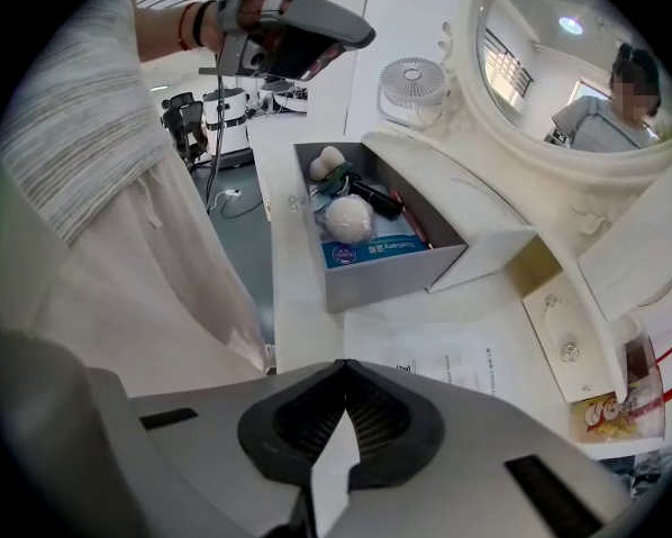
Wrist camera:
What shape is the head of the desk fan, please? Round
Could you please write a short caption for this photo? A gripper camera looks over a white dressing table with a mirror and a compartment of assorted small items.
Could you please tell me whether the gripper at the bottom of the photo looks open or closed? It looks closed or nearly closed.
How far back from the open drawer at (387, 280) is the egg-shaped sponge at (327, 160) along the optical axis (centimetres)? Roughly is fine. The egg-shaped sponge at (327, 160) is farther by 11cm.
